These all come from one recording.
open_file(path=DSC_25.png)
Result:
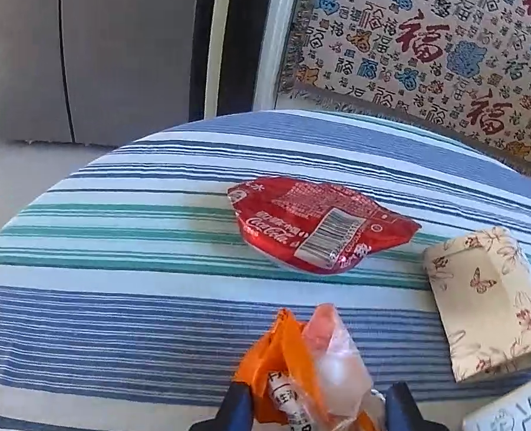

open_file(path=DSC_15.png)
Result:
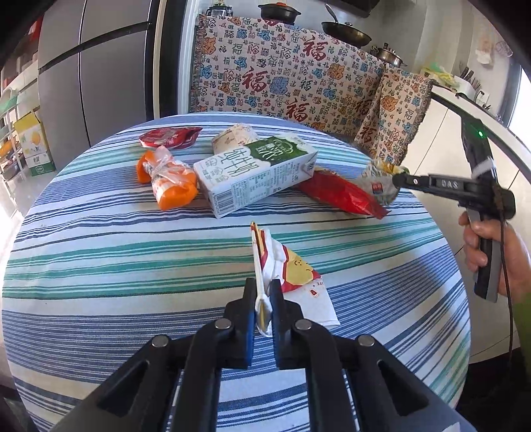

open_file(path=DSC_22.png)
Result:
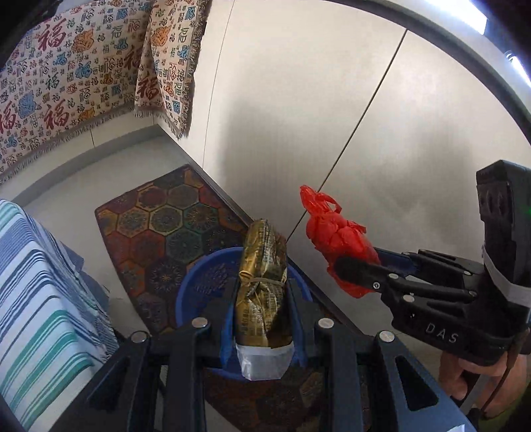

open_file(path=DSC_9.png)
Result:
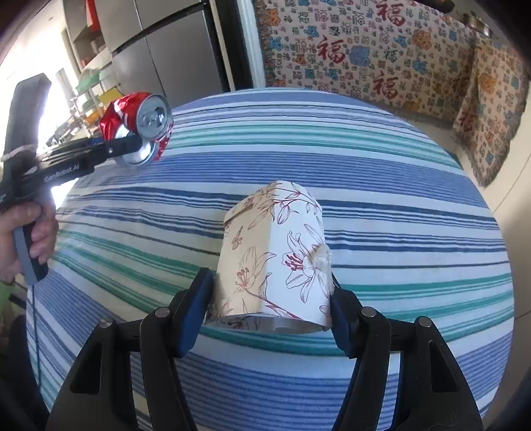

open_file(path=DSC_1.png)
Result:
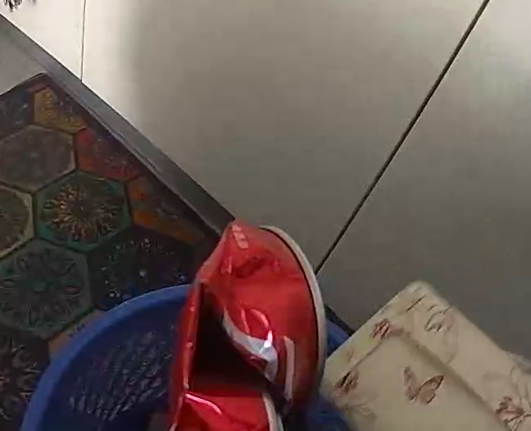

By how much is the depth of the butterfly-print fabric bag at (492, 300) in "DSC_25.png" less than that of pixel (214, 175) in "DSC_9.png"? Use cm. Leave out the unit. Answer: 4.5
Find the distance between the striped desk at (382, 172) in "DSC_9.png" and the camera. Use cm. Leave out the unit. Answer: 17.3
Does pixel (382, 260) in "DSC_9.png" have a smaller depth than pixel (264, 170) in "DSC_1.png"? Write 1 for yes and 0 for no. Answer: 1
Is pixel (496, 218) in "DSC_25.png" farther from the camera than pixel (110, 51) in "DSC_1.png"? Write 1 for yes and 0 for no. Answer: 0
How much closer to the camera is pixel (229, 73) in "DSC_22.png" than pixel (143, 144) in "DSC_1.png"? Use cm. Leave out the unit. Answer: 26.5
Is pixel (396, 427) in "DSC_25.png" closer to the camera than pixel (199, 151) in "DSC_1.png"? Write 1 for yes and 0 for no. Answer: 1
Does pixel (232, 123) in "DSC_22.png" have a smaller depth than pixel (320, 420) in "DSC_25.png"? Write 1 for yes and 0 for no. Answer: 0
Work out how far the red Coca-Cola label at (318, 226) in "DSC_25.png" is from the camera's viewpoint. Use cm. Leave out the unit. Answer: 17.2
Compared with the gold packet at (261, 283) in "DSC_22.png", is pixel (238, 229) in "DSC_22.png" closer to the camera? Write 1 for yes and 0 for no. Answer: 0
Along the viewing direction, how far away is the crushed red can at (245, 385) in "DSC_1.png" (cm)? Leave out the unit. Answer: 9.8
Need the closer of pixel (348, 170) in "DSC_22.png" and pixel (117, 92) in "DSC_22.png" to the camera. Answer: pixel (348, 170) in "DSC_22.png"
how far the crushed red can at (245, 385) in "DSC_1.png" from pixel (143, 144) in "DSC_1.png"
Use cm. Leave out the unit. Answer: 61.0
